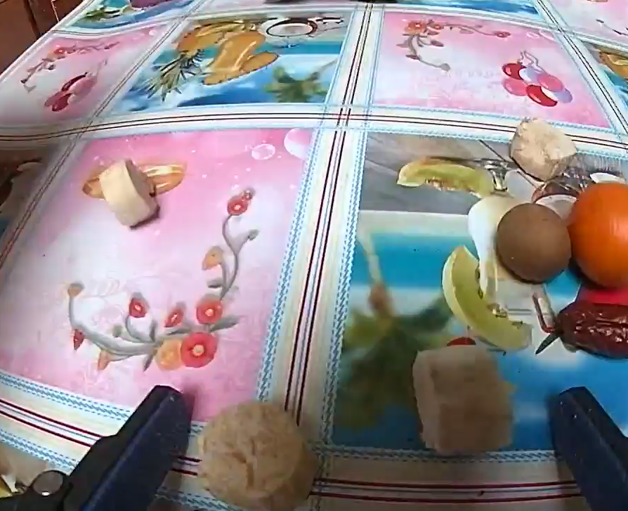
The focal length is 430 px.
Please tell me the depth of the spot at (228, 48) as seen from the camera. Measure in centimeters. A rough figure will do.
25cm
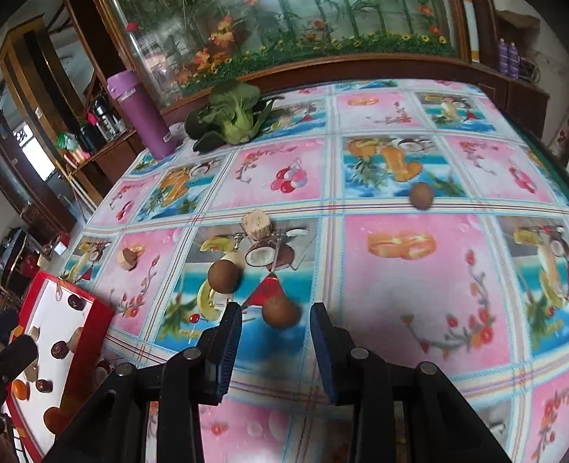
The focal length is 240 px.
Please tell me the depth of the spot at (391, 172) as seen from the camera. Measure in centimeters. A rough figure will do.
21cm
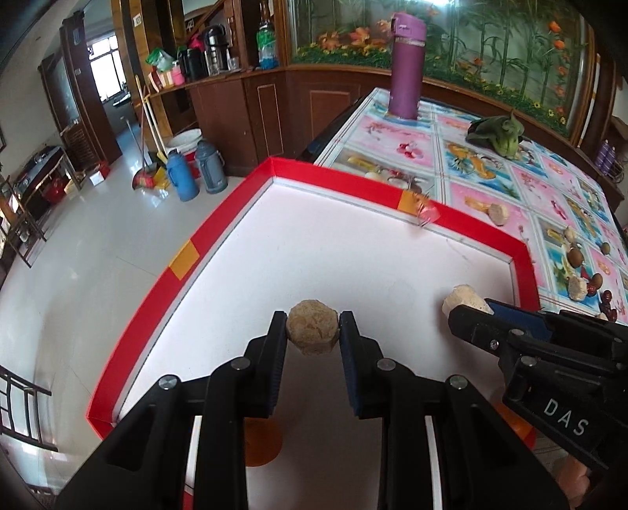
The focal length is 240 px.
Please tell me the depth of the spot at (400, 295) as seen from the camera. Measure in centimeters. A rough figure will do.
16cm
